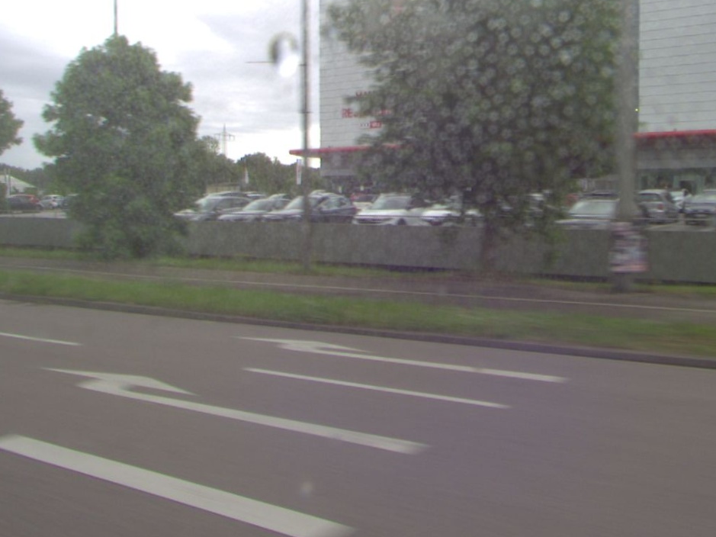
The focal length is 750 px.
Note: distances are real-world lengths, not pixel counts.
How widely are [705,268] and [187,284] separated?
42.2 ft

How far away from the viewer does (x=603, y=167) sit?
14.6 metres

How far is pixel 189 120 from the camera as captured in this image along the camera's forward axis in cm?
2390

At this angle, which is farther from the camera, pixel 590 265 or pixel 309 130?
pixel 590 265

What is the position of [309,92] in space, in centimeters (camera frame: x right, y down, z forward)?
(-114, -407, 1793)

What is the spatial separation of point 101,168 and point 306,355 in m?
16.0

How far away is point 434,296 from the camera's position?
13.2 m

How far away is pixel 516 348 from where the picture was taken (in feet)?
30.3

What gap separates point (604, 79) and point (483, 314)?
818cm

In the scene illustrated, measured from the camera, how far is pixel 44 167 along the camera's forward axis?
22256 millimetres

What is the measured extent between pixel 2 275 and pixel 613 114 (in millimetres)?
13626

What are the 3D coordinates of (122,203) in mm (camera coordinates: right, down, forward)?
(-7034, -1921, 23077)

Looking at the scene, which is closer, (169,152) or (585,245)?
(585,245)

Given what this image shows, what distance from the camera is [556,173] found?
625 inches

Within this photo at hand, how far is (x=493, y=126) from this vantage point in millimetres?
14262

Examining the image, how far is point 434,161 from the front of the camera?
15.0 metres

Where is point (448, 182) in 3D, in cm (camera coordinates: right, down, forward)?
(214, -194, 1731)

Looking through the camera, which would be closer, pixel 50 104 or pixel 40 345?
pixel 40 345

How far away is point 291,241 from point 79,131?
818cm

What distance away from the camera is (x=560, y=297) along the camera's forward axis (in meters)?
12.6

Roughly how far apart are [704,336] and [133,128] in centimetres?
1854

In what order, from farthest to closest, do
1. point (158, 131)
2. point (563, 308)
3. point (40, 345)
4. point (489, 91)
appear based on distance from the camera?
point (158, 131) > point (489, 91) > point (563, 308) > point (40, 345)

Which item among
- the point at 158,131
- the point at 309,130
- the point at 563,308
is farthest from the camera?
the point at 158,131
